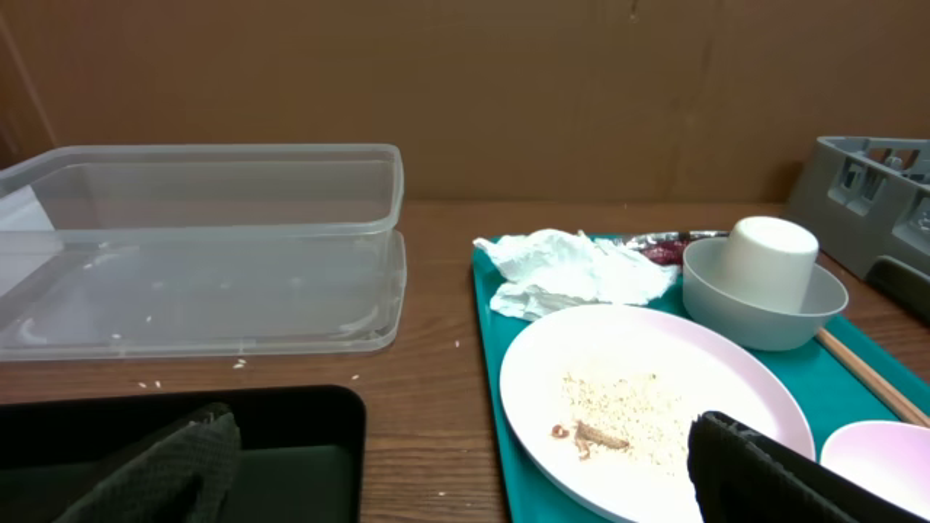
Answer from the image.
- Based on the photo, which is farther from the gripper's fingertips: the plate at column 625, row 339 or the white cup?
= white cup
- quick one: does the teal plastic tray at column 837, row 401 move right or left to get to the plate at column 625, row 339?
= left
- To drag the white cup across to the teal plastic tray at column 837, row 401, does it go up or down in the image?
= down
